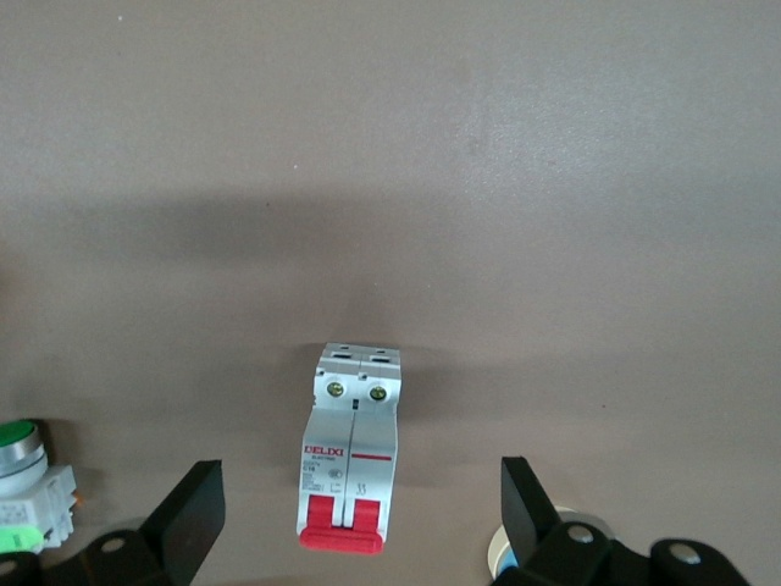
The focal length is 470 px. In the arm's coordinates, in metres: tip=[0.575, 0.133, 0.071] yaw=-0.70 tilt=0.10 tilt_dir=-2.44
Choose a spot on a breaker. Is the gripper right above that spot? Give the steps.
Breaker: pixel (350, 436)
Spot straight below the gripper: (365, 439)
Offset right in the image ≈ -0.006 m
Offset up in the image ≈ 0.000 m
Image right, in the arm's axes = (cos(yaw), sin(yaw)) = (cos(-0.70), sin(-0.70)) = (0.765, -0.644)
Image up, in the arm's axes = (-sin(yaw), cos(yaw)) = (0.644, 0.765)
Move = offset right · image right + offset up · image up = -0.006 · (0.765, -0.644) + 0.000 · (0.644, 0.765) = (-0.005, 0.004) m
Target = tip + move = (0.575, 0.133) + (-0.005, 0.004) = (0.570, 0.137) m
Distance to move = √((-0.005)² + 0.004²) = 0.006 m
Lined up (within 0.02 m)? 0.006 < 0.02, so yes
